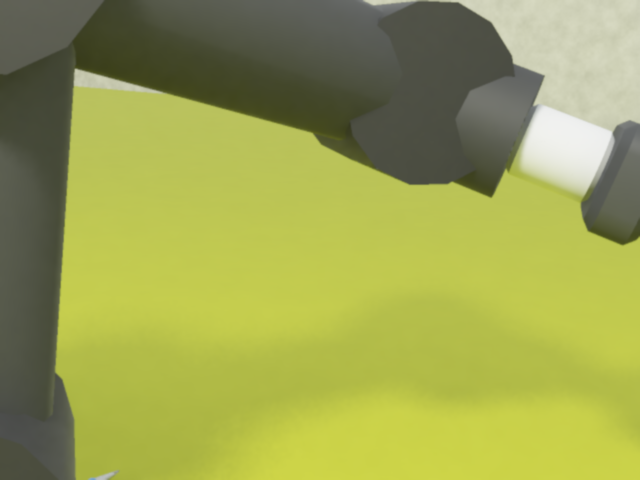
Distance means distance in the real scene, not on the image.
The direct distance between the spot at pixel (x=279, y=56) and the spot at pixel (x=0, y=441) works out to 188mm.
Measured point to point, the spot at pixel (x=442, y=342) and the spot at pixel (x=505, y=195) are 943mm apart.
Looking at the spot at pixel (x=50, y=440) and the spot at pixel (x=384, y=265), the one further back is the spot at pixel (x=384, y=265).
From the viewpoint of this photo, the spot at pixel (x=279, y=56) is 371mm away.
